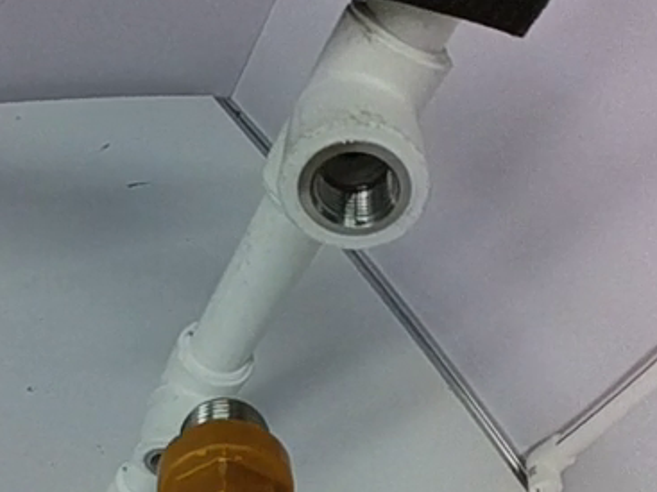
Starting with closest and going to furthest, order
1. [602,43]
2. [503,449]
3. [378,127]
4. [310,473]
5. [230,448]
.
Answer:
[230,448] → [378,127] → [310,473] → [602,43] → [503,449]

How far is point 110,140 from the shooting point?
621 mm

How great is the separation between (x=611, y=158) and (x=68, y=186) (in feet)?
1.618

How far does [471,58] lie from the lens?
58.5 centimetres

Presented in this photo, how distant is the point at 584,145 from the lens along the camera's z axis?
0.522 meters

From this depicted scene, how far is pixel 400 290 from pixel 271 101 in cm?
29.2

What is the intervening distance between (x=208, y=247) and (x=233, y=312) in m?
0.353

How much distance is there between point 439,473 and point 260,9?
57.3 cm

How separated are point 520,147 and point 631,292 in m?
0.167

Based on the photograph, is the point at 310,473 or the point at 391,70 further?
the point at 310,473

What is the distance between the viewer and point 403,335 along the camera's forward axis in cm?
61.3

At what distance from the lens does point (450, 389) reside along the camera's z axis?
1.944ft

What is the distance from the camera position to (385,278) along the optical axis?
2.236 ft

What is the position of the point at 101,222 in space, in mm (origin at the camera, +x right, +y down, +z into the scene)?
(-203, -23, 527)

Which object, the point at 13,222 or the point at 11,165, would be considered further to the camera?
the point at 11,165

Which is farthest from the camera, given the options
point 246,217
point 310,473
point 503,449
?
point 246,217

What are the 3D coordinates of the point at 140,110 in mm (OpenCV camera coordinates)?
(-216, -163, 690)

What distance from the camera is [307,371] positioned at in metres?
0.519

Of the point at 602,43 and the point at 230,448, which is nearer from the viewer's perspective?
the point at 230,448

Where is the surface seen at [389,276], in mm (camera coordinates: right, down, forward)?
(67, 33, 682)

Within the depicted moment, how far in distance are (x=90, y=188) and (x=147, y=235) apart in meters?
0.076

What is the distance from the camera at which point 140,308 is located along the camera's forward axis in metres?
0.479

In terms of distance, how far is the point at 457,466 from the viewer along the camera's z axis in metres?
0.523
